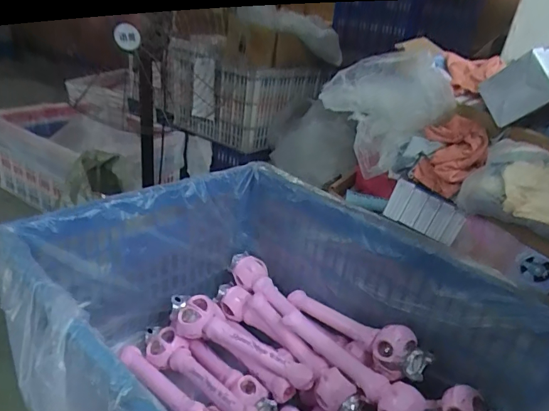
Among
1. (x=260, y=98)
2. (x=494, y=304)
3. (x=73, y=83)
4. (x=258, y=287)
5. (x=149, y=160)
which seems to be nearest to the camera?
(x=494, y=304)

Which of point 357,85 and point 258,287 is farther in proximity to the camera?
point 258,287

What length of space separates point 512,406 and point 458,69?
2.220 feet

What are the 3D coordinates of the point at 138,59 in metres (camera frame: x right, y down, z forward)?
(-0.312, -0.334, 0.987)

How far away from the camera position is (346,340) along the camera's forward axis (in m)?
0.979

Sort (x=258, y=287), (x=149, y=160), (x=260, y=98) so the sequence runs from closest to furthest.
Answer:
1. (x=258, y=287)
2. (x=149, y=160)
3. (x=260, y=98)

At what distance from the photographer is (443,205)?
844 mm

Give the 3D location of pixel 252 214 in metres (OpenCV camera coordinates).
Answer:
(-0.056, 0.023, 1.105)

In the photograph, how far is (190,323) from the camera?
96.9 centimetres

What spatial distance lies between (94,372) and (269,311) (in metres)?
0.579

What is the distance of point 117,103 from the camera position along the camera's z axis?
7.820 ft

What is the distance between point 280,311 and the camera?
0.992m

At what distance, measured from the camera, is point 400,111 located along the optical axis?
880 mm

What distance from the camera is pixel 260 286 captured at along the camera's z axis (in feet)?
3.553

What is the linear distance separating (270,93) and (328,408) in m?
1.733

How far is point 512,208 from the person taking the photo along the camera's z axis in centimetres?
70.7

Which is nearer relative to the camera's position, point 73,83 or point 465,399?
point 465,399

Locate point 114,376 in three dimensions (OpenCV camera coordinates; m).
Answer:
(-0.181, 0.194, 0.489)

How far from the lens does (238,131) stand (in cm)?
191.0

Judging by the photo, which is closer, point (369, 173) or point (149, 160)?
point (369, 173)

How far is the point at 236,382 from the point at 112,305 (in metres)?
0.307

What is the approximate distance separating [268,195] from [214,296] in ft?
1.029

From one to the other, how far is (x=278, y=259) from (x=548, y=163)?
0.619 meters
